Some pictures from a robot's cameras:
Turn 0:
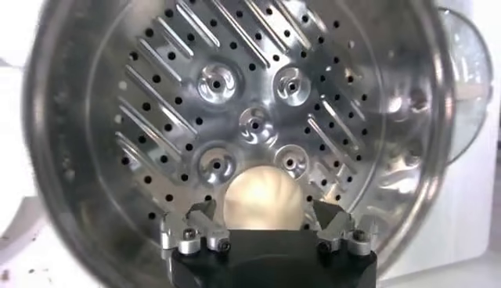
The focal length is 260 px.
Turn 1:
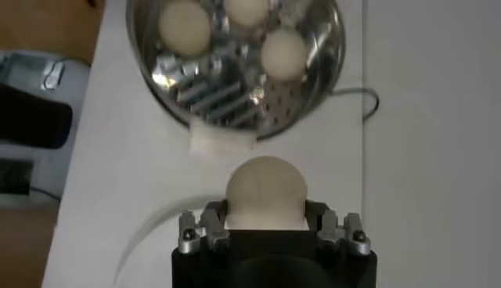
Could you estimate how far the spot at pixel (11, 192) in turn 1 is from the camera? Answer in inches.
34.6
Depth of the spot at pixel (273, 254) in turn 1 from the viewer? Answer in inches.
5.6
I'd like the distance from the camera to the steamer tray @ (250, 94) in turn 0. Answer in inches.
9.6
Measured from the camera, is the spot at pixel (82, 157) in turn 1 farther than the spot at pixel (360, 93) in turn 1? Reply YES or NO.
NO.
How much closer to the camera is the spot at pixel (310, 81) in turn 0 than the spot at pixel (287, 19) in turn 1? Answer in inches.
6.7
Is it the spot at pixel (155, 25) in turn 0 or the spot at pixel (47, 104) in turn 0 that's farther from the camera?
spot at pixel (155, 25) in turn 0
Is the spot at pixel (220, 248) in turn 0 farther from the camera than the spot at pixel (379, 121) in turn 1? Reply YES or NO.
NO.
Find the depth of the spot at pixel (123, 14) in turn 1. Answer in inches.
20.7
